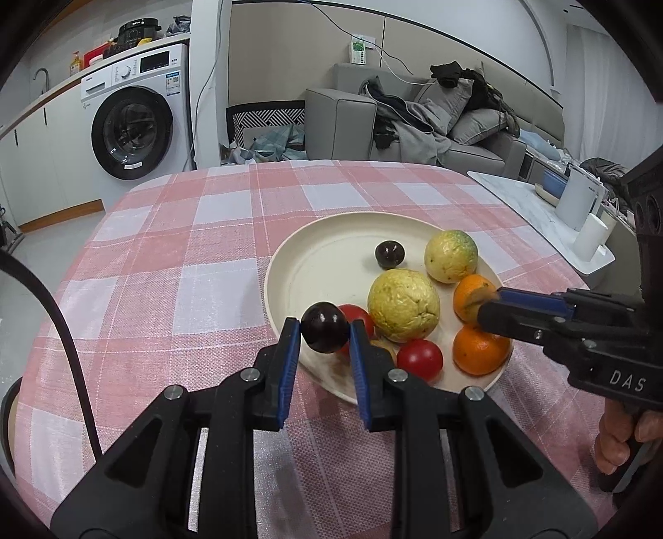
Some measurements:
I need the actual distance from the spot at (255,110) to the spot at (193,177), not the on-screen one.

1371 millimetres.

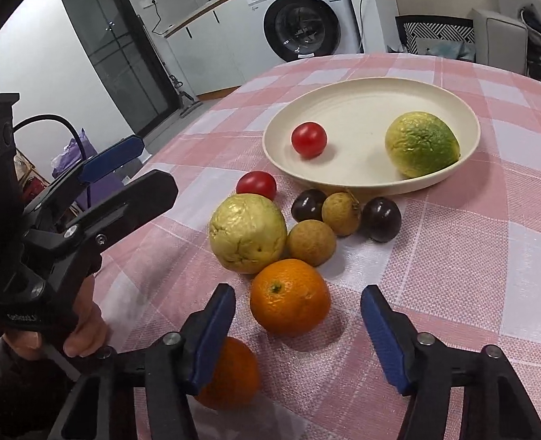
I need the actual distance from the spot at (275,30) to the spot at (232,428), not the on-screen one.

1635 millimetres.

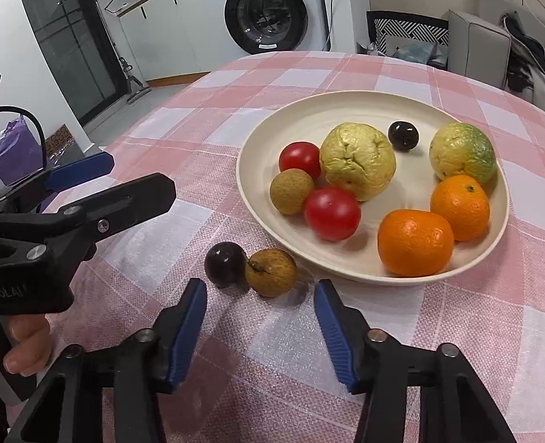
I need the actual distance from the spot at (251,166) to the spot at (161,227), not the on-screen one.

83 millimetres.

